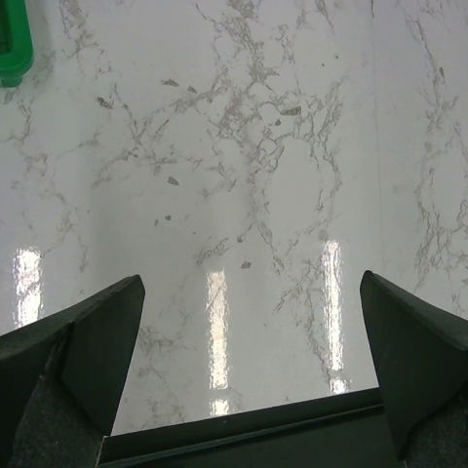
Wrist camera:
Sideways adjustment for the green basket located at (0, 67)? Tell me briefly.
Roughly 162 millimetres to the left.

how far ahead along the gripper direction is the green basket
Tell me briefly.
Approximately 158 millimetres.

